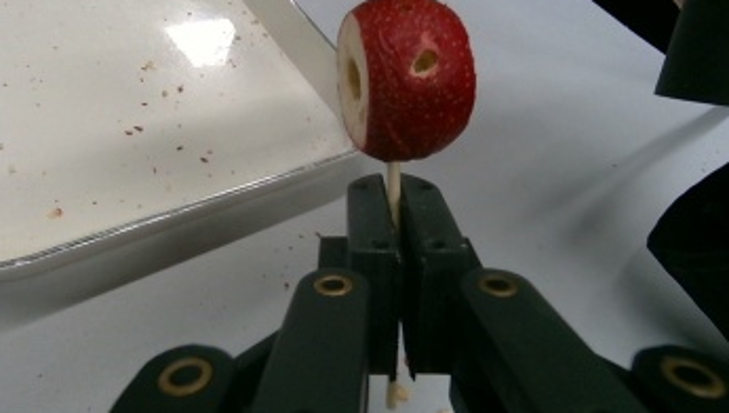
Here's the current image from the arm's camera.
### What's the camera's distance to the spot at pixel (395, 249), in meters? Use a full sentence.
The depth of the spot at pixel (395, 249) is 0.078 m.

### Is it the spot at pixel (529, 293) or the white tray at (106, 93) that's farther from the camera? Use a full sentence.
As for the spot at pixel (529, 293) and the white tray at (106, 93), the farther away is the white tray at (106, 93).

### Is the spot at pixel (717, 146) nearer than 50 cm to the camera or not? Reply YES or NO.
YES

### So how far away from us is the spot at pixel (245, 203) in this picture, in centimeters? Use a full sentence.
The estimated depth of the spot at pixel (245, 203) from the camera is 14.8 cm.

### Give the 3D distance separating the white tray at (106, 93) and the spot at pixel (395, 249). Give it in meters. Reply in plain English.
Straight-line distance, the white tray at (106, 93) to the spot at pixel (395, 249): 0.125 m.

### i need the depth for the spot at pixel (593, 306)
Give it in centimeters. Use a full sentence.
Measured from the camera, the spot at pixel (593, 306) is 18.0 cm away.

